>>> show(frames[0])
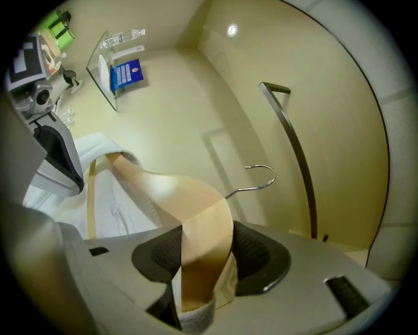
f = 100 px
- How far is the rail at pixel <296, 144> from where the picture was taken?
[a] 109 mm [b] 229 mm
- [b] 229 mm
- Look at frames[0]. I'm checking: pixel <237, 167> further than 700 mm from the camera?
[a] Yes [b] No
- [b] No
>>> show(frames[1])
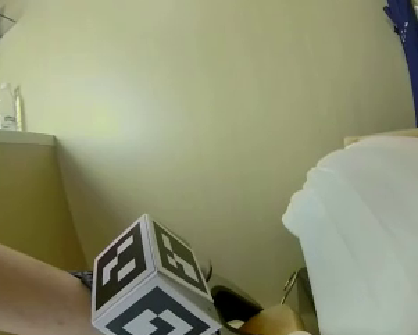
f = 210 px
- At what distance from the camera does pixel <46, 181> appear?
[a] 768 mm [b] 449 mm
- [b] 449 mm
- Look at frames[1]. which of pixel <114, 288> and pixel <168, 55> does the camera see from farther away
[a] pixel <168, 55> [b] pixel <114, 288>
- [a] pixel <168, 55>
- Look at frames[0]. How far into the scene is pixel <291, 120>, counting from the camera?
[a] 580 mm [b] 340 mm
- [b] 340 mm
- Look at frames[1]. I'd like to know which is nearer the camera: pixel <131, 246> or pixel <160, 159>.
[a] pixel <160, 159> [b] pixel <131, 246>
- [b] pixel <131, 246>
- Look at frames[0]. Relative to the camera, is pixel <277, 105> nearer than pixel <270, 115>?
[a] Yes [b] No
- [a] Yes
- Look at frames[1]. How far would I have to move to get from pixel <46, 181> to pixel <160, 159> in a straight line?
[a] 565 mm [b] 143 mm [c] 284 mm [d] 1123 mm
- [c] 284 mm
